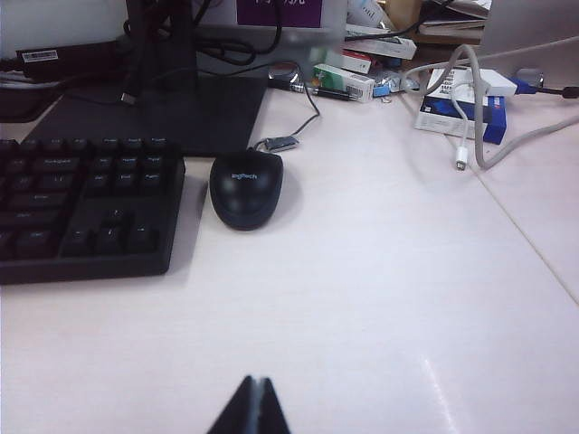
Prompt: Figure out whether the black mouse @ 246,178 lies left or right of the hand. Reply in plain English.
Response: The black mouse @ 246,178 is positioned to the gripper's left.

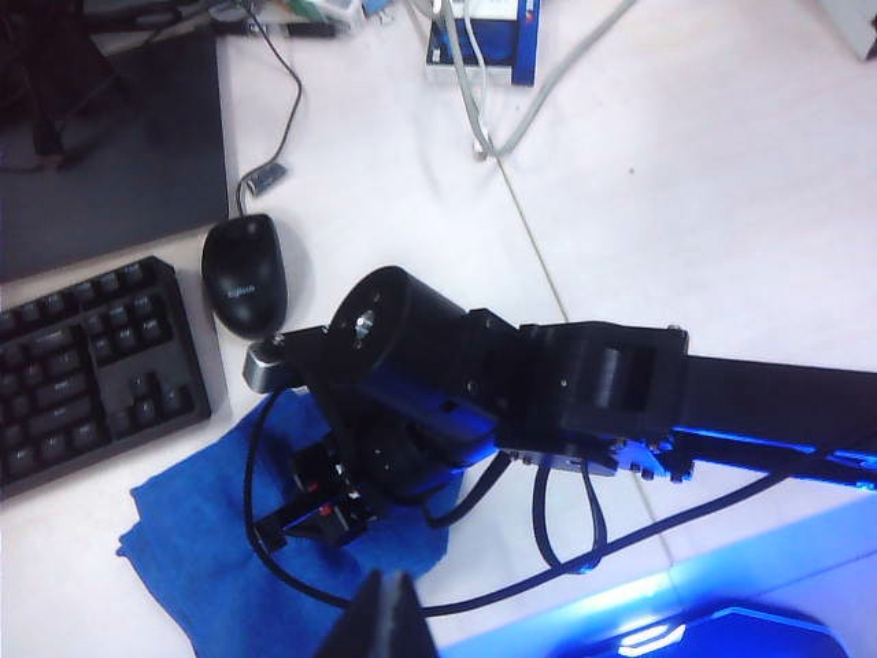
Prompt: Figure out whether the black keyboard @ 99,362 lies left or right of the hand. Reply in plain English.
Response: The black keyboard @ 99,362 is positioned to the gripper's left.

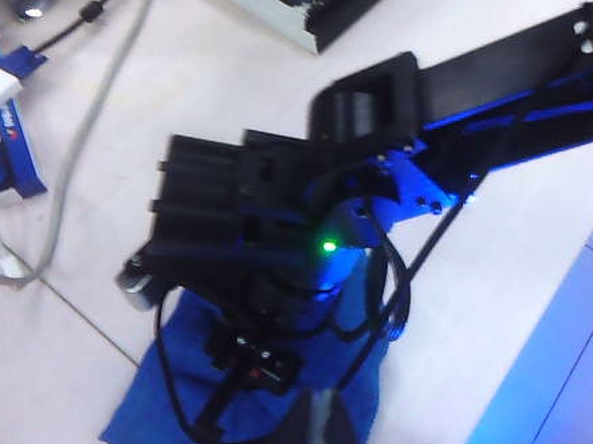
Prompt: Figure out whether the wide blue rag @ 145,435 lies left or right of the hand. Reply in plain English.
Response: The wide blue rag @ 145,435 is positioned to the gripper's left.

